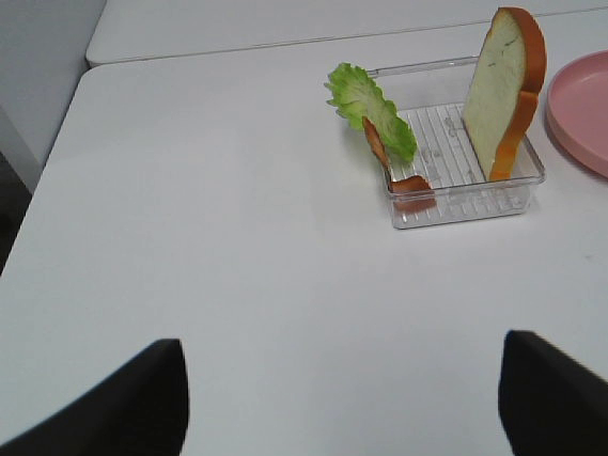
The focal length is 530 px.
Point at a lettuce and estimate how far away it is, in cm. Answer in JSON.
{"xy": [357, 95], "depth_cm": 50.9}
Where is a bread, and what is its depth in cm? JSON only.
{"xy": [507, 84], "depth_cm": 45.2}
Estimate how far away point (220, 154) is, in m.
0.557
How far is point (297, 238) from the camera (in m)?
0.475
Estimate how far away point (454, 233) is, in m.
0.468
